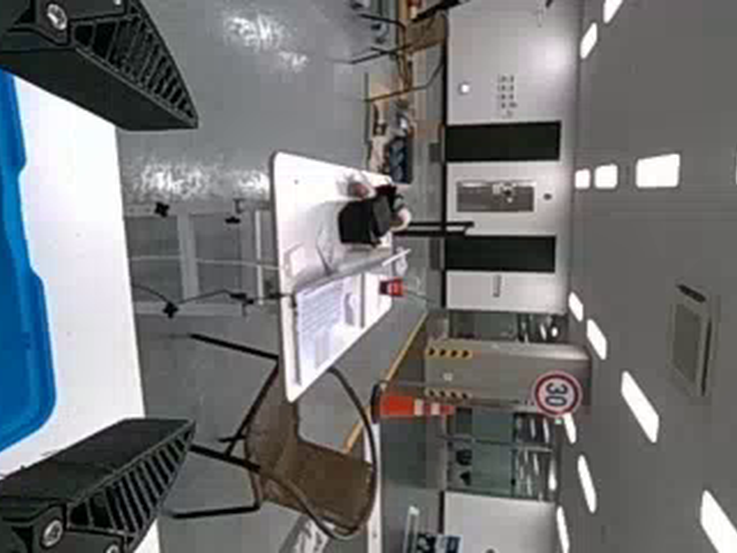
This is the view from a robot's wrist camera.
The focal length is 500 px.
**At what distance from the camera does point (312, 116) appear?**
130.5 in

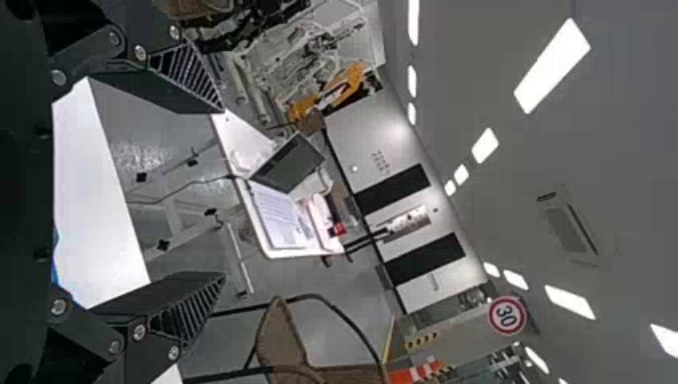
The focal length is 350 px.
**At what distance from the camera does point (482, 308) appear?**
294.9 in

